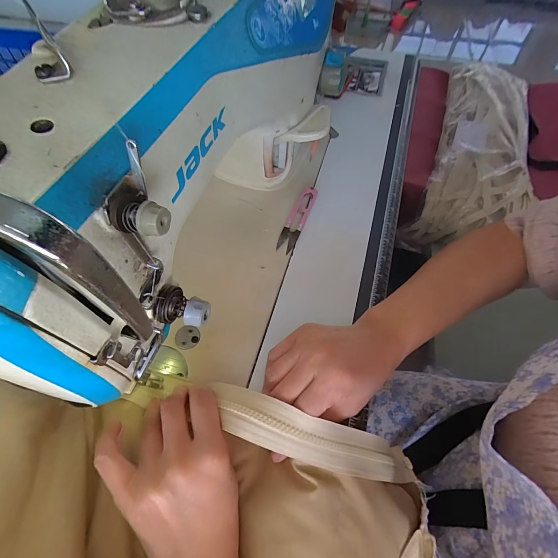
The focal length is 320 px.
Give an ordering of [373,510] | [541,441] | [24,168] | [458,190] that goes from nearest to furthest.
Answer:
[24,168], [541,441], [373,510], [458,190]

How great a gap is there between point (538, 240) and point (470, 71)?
2.310 feet

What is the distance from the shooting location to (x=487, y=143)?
66.7 cm

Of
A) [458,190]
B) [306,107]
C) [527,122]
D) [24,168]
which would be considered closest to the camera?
[24,168]

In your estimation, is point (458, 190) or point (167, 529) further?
point (458, 190)

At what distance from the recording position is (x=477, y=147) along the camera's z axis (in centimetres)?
66.2

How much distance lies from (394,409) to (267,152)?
36.2 centimetres

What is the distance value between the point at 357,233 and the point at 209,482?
295 millimetres

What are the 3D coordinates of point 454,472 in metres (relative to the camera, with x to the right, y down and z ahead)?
(0.195, 0.215, 0.349)

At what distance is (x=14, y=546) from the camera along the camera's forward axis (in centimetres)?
16.9

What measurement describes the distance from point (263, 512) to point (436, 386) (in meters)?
0.31

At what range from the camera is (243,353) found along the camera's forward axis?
308 millimetres

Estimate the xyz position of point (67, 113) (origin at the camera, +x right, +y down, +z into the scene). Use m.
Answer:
(-0.090, -0.070, 0.135)

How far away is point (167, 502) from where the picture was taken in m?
0.19

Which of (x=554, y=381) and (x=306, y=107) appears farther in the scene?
(x=306, y=107)

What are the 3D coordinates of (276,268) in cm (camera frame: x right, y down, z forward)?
(-0.3, -1.1, 35.6)

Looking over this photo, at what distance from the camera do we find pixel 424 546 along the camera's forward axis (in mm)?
245

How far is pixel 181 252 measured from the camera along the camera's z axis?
0.35m

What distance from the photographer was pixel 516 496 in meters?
0.20

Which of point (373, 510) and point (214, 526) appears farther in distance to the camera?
point (373, 510)

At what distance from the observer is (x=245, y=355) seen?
306mm

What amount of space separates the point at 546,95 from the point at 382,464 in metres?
1.01
